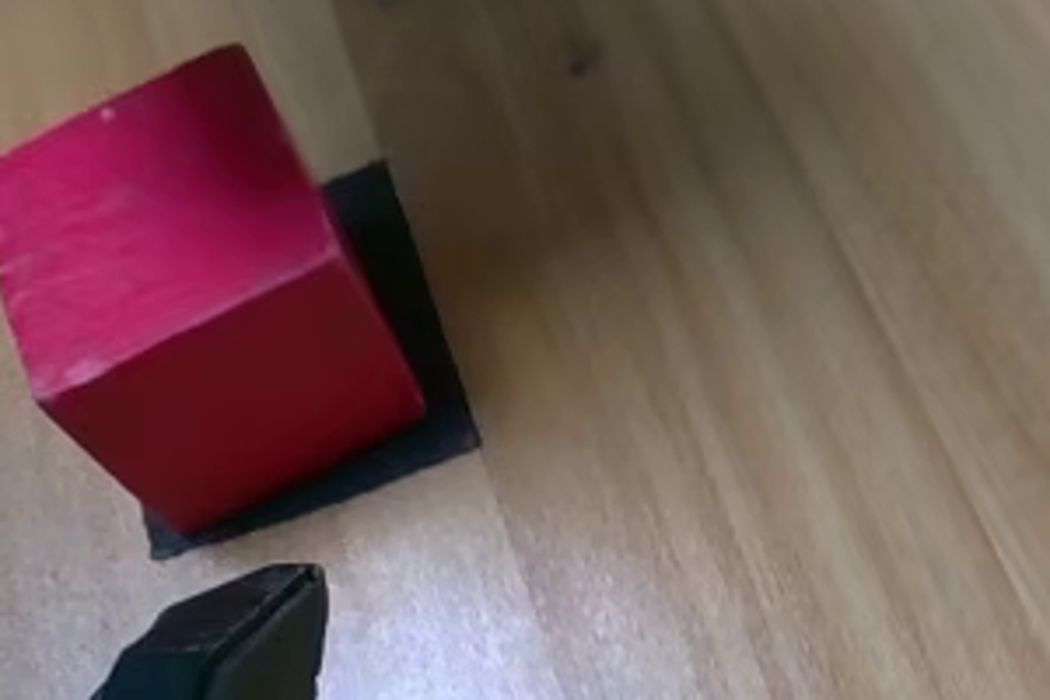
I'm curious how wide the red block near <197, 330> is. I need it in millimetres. Maybe 40 mm.
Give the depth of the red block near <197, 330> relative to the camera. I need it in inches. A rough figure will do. 6 in or so.
